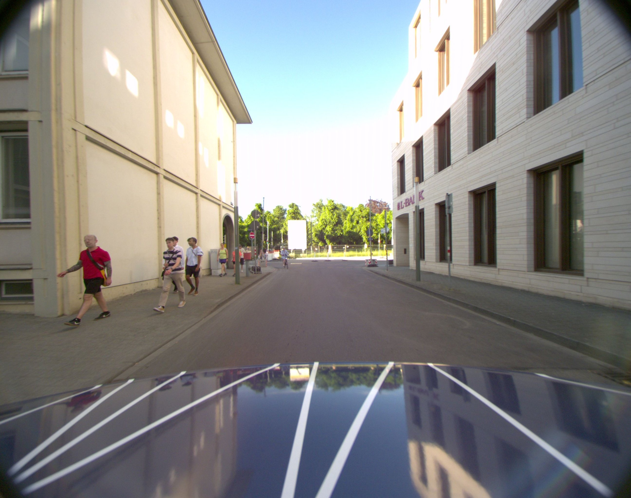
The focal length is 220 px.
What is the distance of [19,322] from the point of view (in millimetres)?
4686

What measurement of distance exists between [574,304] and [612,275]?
3.36ft

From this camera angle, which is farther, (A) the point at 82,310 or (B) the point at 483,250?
(B) the point at 483,250

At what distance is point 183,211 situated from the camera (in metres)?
9.54

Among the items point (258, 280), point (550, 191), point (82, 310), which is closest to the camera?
point (82, 310)

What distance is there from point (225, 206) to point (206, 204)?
247cm

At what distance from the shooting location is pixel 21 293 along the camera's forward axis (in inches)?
193

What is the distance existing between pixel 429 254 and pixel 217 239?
12024 mm

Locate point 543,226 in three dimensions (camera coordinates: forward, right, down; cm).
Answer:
(643, 657, -71)

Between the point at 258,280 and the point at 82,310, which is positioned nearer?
the point at 82,310

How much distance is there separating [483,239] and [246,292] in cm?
968

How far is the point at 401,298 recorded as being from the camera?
752 cm

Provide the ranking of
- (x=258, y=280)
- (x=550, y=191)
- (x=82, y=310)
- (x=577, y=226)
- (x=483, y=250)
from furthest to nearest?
1. (x=258, y=280)
2. (x=483, y=250)
3. (x=550, y=191)
4. (x=577, y=226)
5. (x=82, y=310)

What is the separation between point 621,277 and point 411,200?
1014 centimetres

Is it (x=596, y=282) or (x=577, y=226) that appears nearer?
(x=596, y=282)

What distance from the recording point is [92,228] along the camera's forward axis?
553 centimetres

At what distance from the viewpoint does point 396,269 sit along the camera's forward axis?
15.8 meters

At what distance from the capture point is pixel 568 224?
5.82 meters

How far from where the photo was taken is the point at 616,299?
4678 millimetres

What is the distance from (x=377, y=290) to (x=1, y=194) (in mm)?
10775

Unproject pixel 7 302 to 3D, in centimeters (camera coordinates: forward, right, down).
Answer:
(489, -681, 113)

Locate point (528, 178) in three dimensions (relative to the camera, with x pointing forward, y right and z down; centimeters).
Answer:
(650, 622, -214)

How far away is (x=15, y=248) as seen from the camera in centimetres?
482
